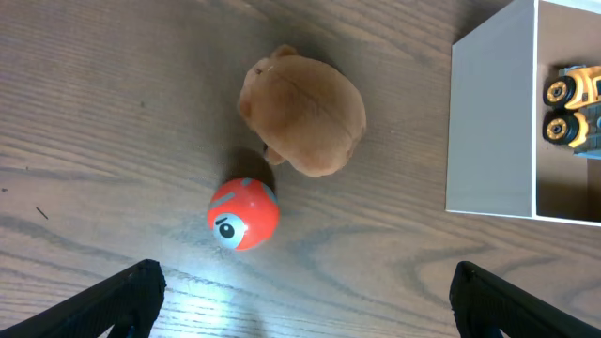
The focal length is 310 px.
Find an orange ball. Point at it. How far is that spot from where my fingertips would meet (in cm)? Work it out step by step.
Where the fingertips would meet: pixel (299, 277), depth ≈ 9.5 cm
Orange ball: pixel (242, 216), depth ≈ 22.7 cm
Ahead = object depth − fingertip depth = 22.7 − 9.5 = 13.2 cm
Right of the fingertips ≈ -4.4 cm
Down from the fingertips ≈ 0.1 cm
Distance = √(ahead² + right² + down²) = √(13.2² + (-4.4)² + 0.1²) = 13.9 cm
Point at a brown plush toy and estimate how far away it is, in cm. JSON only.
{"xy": [301, 102], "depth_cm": 22.3}
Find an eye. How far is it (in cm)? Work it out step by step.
Position in the image: (228, 229)
Edge pixels: (217, 217), (241, 241)
Span in pixels = √((241 − 217)² + (241 − 217)²) = 34 px
Physical span ≈ 2.5 cm
Depth = focal length × physical span / span in pixels = 310 × 2.5 / 34 = 22.8 cm
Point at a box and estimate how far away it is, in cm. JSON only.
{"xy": [516, 176], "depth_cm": 23.3}
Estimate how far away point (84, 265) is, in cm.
25.8
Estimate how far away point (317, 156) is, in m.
0.234
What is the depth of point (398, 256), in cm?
30.9
